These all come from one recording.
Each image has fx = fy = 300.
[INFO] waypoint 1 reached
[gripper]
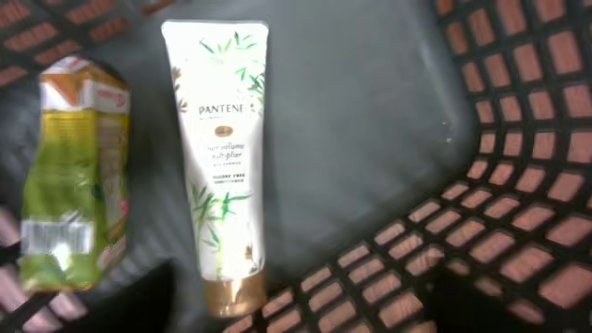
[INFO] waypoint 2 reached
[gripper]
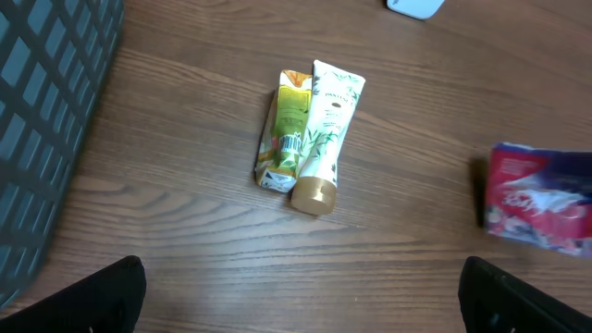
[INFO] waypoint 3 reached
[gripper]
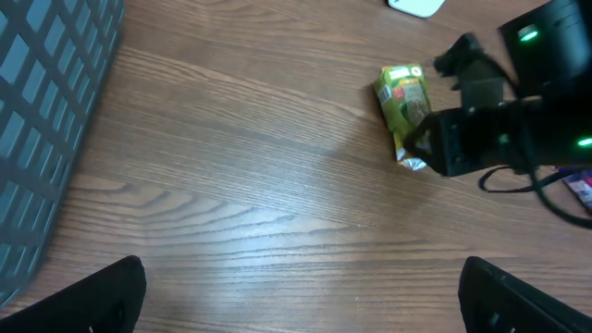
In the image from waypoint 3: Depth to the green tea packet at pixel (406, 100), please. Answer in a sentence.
I'd say 38.3 centimetres.
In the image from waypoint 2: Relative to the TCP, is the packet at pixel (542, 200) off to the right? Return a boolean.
true
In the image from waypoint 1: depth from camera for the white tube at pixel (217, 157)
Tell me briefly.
Approximately 20.5 centimetres.
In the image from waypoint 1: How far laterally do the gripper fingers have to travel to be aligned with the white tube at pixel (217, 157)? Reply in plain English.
For the white tube at pixel (217, 157): 5.3 centimetres to the left.
